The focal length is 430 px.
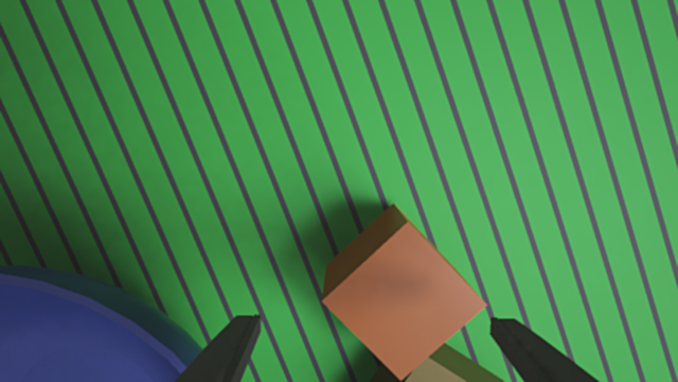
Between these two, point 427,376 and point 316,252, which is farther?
point 316,252

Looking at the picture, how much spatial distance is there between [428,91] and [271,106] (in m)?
0.07

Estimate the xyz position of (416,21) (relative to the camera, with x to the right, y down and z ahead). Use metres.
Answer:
(0.033, -0.071, 0.180)

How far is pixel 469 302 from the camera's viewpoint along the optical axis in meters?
0.15

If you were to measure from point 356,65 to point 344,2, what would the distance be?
26 mm

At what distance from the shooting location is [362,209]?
19.1 centimetres

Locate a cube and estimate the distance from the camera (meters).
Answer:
[398,293], 0.152 meters

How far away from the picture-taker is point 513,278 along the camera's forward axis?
0.20 m

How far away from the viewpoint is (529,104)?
18.5 cm

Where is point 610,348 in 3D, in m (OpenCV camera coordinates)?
(0.127, 0.073, 0.199)

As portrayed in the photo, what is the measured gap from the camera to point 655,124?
185 mm

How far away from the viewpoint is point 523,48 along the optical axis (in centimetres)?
18.2

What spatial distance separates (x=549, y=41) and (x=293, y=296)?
6.20 inches

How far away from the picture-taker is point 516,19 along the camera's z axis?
18.0cm

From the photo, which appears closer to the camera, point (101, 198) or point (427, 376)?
point (427, 376)

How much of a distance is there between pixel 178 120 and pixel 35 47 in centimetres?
6.7

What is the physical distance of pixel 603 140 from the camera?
0.19 metres
